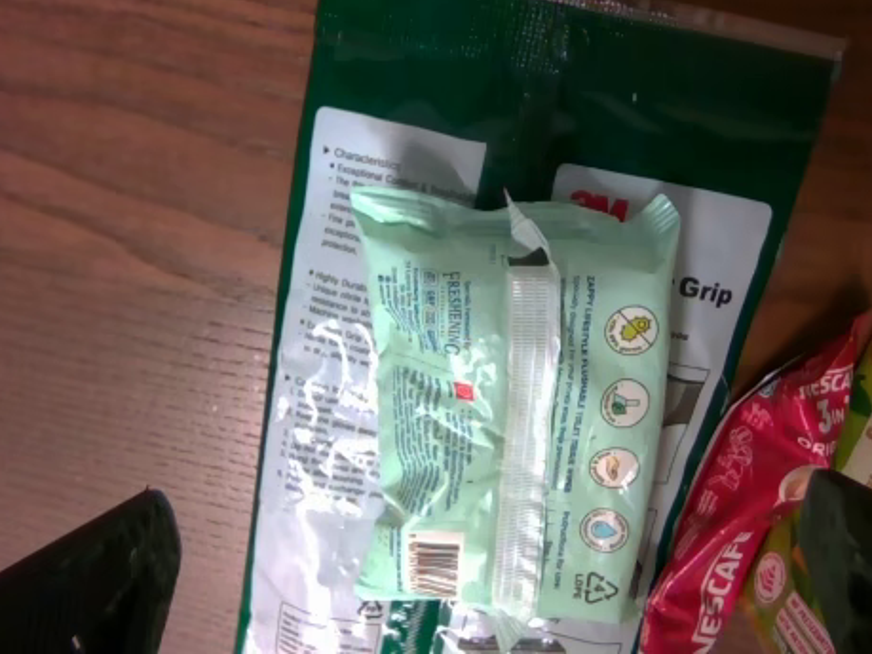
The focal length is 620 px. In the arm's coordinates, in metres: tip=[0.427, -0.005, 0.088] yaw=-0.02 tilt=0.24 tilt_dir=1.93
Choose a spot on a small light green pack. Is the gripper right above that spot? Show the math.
Small light green pack: at (521, 291)
Going straight down, the gripper lands at: (497, 402)
Error right in the picture ≈ 0.005 m
Error up in the picture ≈ 0.028 m
Picture right, in the arm's axes = (cos(yaw), sin(yaw)) = (cos(-0.02), sin(-0.02)) = (1.000, -0.020)
Picture up, in the arm's axes = (-sin(yaw), cos(yaw)) = (0.020, 1.000)
Move = error right × picture right + error up × picture up = 0.005 × (1.000, -0.020) + 0.028 × (0.020, 1.000) = (0.006, 0.028) m
Target = tip + move = (0.427, -0.005) + (0.006, 0.028) = (0.433, 0.023) m
Distance to move = √(0.006² + 0.028²) = 0.029 m
Lined up (within 0.02 m)? 0.029 ≥ 0.02, so no
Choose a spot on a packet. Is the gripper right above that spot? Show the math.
Packet: at (777, 432)
Going straight down, the gripper lands at: (497, 402)
Error right in the picture ≈ 0.077 m
Error up in the picture ≈ -0.014 m
Picture right, in the arm's axes = (cos(yaw), sin(yaw)) = (cos(-0.02), sin(-0.02)) = (1.000, -0.020)
Picture up, in the arm's axes = (-sin(yaw), cos(yaw)) = (0.020, 1.000)
Move = error right × picture right + error up × picture up = 0.077 × (1.000, -0.020) + (-0.014) × (0.020, 1.000) = (0.077, -0.016) m
Target = tip + move = (0.427, -0.005) + (0.077, -0.016) = (0.504, -0.021) m
Distance to move = √(0.077² + (-0.016)²) = 0.079 m
Lined up (within 0.02 m)? 0.079 ≥ 0.02, so no
